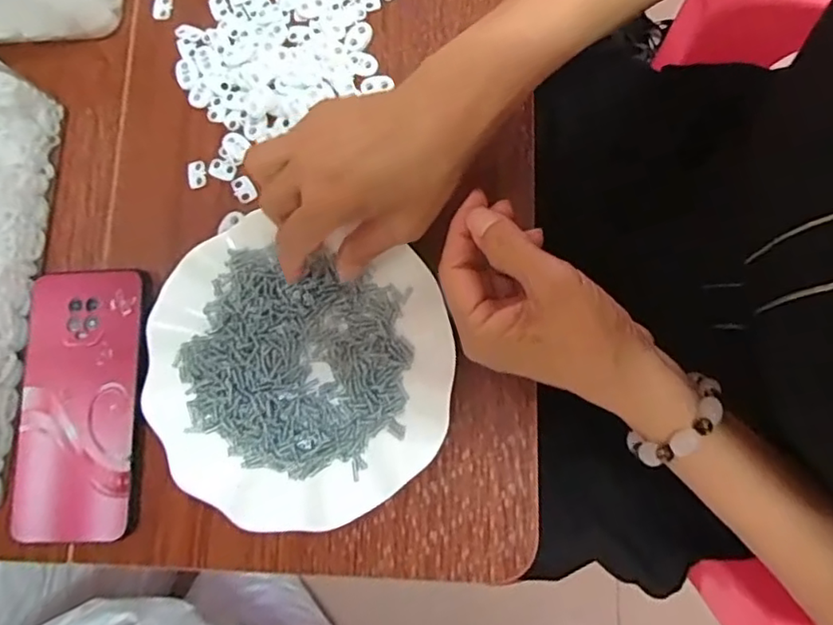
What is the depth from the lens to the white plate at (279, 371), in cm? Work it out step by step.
Edges: (260, 211), (260, 533)
Real size across the view ≈ 19.4 cm
Apparent size = 533 - 211 = 322 px
Focal length ≈ 600 px
Distance = focal length * real size / apparent size = 600 * 19.4 / 322 = 36.1 cm
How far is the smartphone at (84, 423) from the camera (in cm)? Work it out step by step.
Edges: (84, 272), (66, 544)
Real size across the view ≈ 17.3 cm
Apparent size = sqrt((84 - 66)^2 + (544 - 272)^2) = 273 px
Distance = focal length * real size / apparent size = 600 * 17.3 / 273 = 38.0 cm
